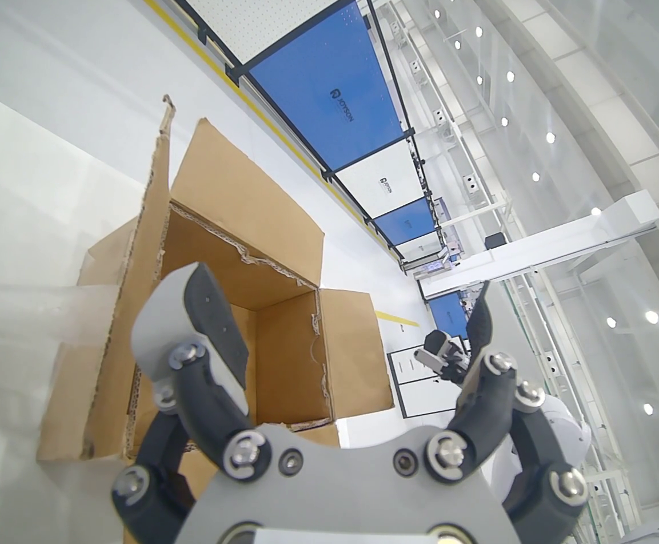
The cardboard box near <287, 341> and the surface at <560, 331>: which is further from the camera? surface at <560, 331>
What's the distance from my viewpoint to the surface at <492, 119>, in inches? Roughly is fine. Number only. 223
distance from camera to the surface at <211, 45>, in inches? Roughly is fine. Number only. 70
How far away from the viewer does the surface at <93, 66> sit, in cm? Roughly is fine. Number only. 103
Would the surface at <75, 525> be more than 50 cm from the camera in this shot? No
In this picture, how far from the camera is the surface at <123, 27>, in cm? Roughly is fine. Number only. 119
